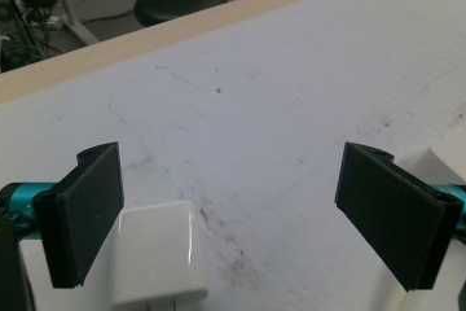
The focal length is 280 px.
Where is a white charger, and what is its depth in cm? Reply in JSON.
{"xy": [157, 276], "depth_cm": 13.3}
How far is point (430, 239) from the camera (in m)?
0.066
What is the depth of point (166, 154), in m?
0.214
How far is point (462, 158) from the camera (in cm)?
18.1
